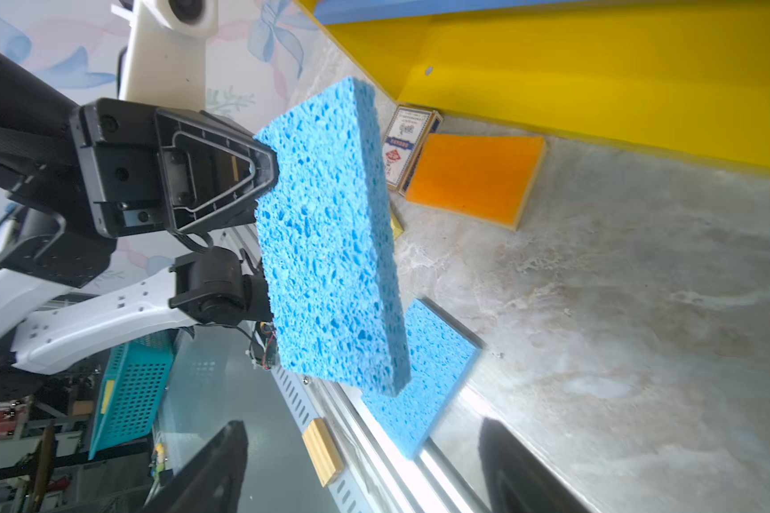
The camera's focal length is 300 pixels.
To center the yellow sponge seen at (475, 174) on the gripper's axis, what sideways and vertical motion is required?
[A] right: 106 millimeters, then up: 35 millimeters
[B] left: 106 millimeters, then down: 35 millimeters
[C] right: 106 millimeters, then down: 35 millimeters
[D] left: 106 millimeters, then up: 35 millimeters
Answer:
[A] right: 106 millimeters, then up: 35 millimeters
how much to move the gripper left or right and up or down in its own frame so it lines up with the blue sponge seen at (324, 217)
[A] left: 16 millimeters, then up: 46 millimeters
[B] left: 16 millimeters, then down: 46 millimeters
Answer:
[A] left: 16 millimeters, then up: 46 millimeters
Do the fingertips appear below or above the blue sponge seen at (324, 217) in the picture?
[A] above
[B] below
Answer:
[B] below
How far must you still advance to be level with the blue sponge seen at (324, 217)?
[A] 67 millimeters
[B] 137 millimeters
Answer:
[A] 67 millimeters
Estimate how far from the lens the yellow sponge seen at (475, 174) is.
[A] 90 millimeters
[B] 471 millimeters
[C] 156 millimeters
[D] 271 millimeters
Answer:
[D] 271 millimeters
